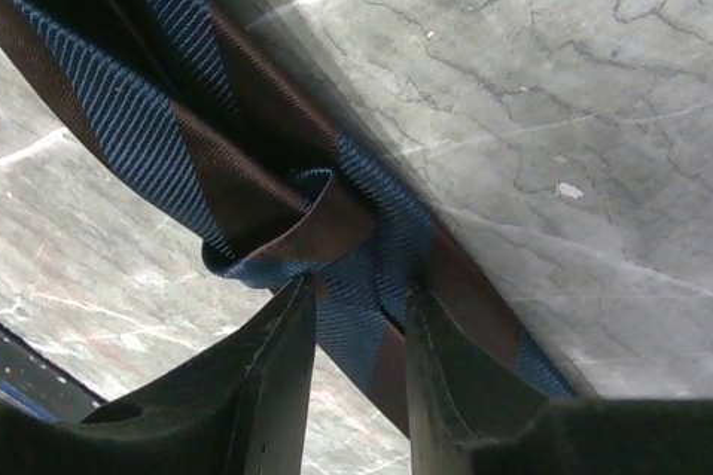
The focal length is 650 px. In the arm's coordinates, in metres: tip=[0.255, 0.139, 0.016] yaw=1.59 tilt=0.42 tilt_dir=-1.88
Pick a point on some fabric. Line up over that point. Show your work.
Fabric: pixel (171, 96)
Where the gripper would land: (360, 287)
Offset right in the picture ≈ -0.037 m
Offset up in the picture ≈ 0.046 m
Picture right, in the arm's axes = (cos(yaw), sin(yaw)) = (cos(1.59), sin(1.59)) = (-0.019, 1.000)
Picture up, in the arm's axes = (-sin(yaw), cos(yaw)) = (-1.000, -0.019)
Move = offset right * picture right + offset up * picture up = -0.037 * (-0.019, 1.000) + 0.046 * (-1.000, -0.019) = (-0.045, -0.038) m
New position = tip + move = (0.255, 0.139) + (-0.045, -0.038) = (0.210, 0.101) m
Length of the move = sqrt((-0.045)^2 + (-0.038)^2) = 0.059 m
Lined up before the move (within 0.02 m)? 0.059 >= 0.02, so no
